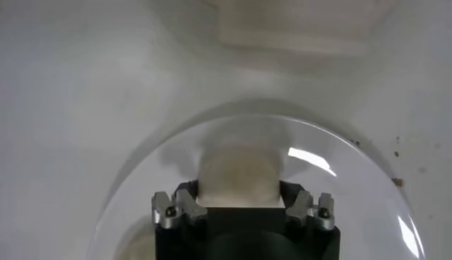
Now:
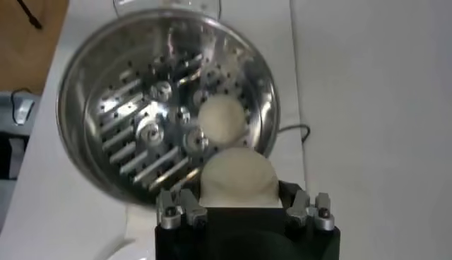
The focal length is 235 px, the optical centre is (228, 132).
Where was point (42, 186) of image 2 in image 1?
[39, 34]
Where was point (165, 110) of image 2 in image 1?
out of view
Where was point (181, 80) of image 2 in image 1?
out of view
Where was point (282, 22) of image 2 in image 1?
out of view
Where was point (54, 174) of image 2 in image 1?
[55, 16]
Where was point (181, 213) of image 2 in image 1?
on the gripper
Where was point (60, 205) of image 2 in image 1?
[70, 66]
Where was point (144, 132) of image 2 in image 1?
out of view
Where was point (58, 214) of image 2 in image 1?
[68, 80]
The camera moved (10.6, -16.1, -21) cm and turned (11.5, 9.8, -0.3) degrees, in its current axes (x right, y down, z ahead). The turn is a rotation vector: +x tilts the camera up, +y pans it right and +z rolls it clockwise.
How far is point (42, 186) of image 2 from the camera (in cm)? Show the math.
Same point in image 1: (39, 34)
Lens distortion: small
With the camera's turn undone = (39, 34) rotated by (-11.5, -9.8, 0.3) degrees = (-21, 73)
Parallax in y = 73 - 186 = -113 px
Pixels from centre = 73 - 132 = -59 px
Depth = (focal length × move down - pixels from centre × move ahead) / parallax = (235 × (-16.1) - (-59) × (-21)) / (-113) = (-3783.5 - 1239) / (-113) = -5022.5 / (-113) = 44.4 cm
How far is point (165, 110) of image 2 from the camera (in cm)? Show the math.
Same point in image 1: out of view, so can't triangulate
Estimated depth ≈ 39.5 cm
